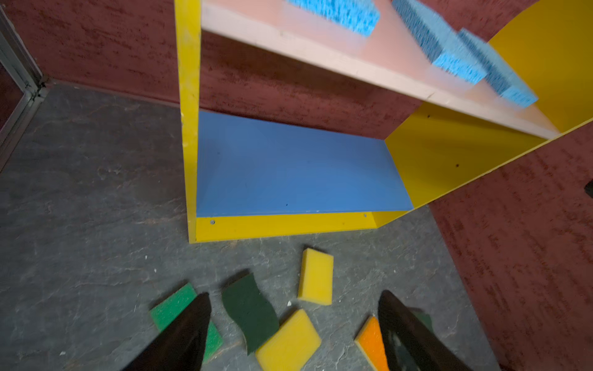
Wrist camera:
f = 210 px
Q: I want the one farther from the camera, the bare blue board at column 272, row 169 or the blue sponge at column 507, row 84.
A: The bare blue board.
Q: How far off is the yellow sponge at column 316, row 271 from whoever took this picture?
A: 46.4 cm.
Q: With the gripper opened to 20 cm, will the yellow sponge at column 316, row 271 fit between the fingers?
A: Yes.
